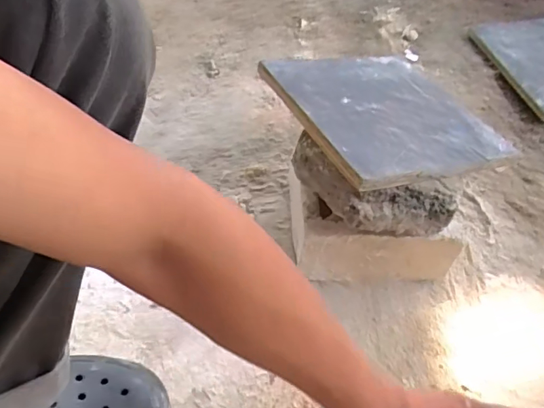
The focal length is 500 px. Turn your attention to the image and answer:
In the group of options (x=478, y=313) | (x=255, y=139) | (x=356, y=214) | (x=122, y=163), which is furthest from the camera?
(x=255, y=139)

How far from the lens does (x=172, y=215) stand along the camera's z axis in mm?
242

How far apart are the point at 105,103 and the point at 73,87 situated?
3.1 centimetres

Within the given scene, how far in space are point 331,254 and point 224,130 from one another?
1.010ft

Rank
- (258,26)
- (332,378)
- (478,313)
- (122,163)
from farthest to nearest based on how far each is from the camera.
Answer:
(258,26)
(478,313)
(332,378)
(122,163)

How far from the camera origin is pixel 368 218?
21.87 inches

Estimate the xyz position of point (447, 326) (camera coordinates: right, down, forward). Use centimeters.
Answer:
(22.2, 15.4, 63.3)

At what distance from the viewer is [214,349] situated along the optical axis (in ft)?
1.93

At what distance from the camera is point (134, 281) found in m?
0.27

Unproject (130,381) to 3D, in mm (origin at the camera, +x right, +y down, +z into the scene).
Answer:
(-140, 176, 494)

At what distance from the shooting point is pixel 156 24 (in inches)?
38.35

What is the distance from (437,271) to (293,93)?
0.29 meters

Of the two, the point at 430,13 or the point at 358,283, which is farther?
the point at 430,13

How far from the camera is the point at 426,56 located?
93.8 centimetres

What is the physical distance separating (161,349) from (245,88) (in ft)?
1.54

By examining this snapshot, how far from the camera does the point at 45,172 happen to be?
8.05 inches

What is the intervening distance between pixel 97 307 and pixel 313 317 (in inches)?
15.00

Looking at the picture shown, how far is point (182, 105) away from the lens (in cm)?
83.5

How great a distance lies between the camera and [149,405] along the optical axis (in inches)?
18.90

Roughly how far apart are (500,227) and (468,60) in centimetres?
36.9

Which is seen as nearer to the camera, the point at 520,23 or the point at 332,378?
the point at 332,378

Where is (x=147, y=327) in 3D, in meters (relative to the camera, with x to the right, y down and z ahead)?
(-0.147, 0.147, 0.592)

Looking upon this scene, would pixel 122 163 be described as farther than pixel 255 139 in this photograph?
No
